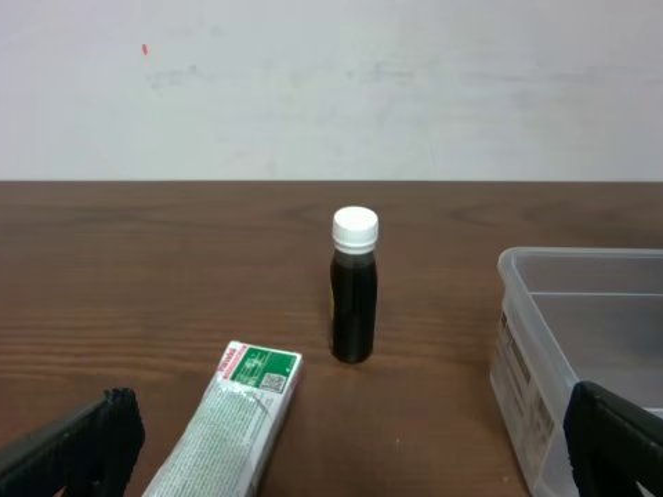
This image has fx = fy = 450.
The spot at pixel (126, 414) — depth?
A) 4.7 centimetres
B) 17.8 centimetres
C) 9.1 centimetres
C
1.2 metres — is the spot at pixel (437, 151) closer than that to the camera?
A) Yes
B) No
A
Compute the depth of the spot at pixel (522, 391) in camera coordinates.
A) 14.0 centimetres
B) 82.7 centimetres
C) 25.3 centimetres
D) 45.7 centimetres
C
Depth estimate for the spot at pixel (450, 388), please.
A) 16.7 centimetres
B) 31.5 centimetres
B
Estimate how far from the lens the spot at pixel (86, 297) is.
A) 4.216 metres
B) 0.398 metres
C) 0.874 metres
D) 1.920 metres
B
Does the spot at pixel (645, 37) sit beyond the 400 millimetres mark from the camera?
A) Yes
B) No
A
